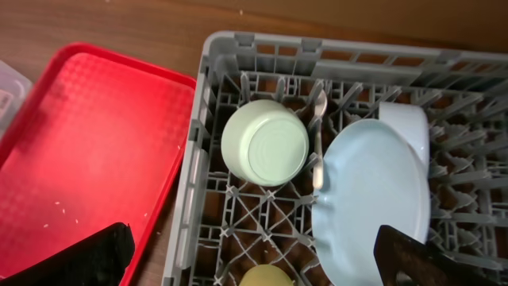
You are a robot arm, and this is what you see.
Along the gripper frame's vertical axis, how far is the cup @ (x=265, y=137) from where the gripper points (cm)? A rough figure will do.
down 5 cm
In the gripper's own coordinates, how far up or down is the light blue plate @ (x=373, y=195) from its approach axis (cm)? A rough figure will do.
down 10 cm
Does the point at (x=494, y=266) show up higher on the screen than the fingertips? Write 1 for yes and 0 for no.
0
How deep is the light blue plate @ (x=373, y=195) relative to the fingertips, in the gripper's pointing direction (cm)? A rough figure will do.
17 cm
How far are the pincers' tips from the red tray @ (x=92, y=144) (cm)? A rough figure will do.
43 cm
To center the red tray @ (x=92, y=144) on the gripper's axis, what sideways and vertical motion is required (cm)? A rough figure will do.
left 27 cm and down 11 cm
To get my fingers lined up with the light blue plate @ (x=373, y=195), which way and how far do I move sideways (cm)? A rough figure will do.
right 14 cm
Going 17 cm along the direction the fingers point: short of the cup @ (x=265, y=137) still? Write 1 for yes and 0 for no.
1
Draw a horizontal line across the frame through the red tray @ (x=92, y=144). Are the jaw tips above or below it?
below
